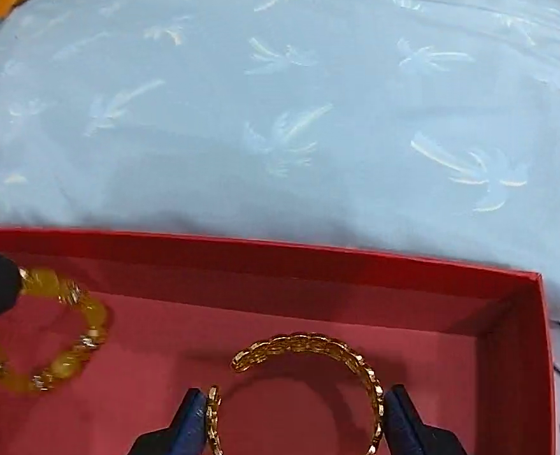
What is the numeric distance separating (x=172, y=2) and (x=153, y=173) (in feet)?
0.721

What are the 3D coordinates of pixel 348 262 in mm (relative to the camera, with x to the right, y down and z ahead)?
(21, 10, 119)

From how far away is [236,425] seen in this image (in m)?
0.131

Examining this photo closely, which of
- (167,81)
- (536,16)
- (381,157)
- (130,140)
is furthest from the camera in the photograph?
(536,16)

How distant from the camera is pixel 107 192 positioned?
16.4cm

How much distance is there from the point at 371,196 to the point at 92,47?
0.836 ft

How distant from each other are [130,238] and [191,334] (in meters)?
0.049

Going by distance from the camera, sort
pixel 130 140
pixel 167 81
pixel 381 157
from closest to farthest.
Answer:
1. pixel 381 157
2. pixel 130 140
3. pixel 167 81

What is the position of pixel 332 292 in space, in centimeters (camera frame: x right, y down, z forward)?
(1.8, 2.2, 13.3)

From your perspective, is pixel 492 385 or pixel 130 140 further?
pixel 130 140

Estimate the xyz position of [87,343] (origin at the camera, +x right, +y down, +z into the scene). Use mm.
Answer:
(-86, 48, 154)

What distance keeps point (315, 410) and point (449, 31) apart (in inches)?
9.40

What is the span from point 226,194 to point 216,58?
111 mm

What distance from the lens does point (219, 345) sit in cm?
15.0

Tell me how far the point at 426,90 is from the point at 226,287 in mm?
136

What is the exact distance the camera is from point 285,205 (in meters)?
0.148

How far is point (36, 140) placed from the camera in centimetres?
19.8

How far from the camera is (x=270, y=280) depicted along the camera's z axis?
0.135m

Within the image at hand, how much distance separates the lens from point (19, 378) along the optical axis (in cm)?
14.4

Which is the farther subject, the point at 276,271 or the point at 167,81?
the point at 167,81

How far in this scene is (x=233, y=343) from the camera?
15.0 cm

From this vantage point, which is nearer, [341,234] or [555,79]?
[341,234]

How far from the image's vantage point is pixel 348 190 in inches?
5.88
